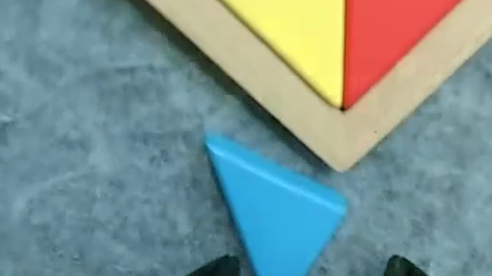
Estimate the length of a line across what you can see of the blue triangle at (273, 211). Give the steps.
Real size: about 2.3 cm
Opposite edges: (236, 227), (332, 188)
Apparent size = sqrt((332 - 236)^2 + (227 - 188)^2) = 104 px
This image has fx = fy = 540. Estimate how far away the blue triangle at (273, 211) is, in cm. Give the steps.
Depth = focal length * real size / apparent size = 540 * 2.3 / 104 = 11.9 cm
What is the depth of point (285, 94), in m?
0.11
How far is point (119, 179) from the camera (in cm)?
12.5
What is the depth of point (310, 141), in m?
0.11
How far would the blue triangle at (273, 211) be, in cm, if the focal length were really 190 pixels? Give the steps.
Depth = focal length * real size / apparent size = 190 * 2.3 / 104 = 4.2 cm
